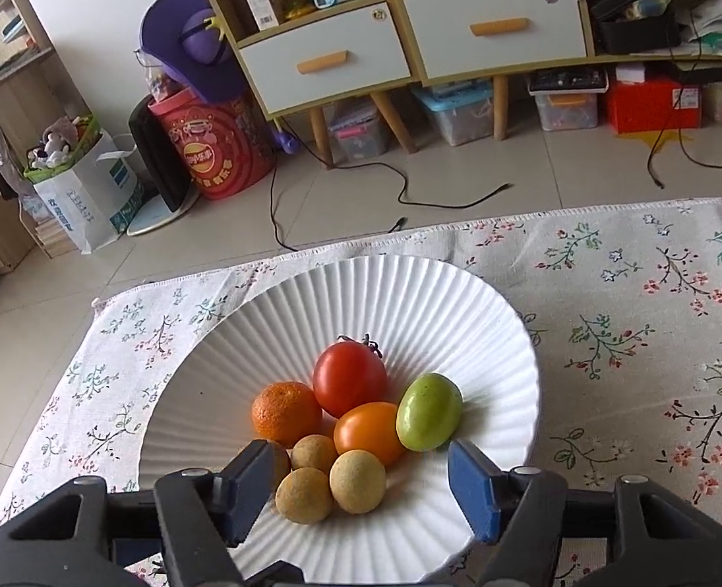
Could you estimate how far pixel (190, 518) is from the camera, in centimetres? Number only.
7.3
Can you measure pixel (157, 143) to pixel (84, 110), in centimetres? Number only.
55.8
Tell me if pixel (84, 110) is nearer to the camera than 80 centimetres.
No
